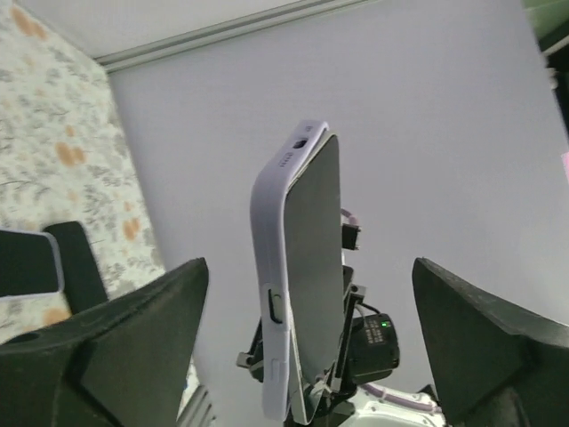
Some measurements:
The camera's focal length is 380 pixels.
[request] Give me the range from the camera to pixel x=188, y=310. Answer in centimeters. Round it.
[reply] 12
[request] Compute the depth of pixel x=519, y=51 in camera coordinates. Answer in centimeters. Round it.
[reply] 82
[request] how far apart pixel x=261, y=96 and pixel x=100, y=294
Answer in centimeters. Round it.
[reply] 53
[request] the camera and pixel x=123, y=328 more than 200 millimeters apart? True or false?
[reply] False
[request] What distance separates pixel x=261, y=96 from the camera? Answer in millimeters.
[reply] 858
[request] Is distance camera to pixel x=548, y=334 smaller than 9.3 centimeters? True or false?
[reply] True
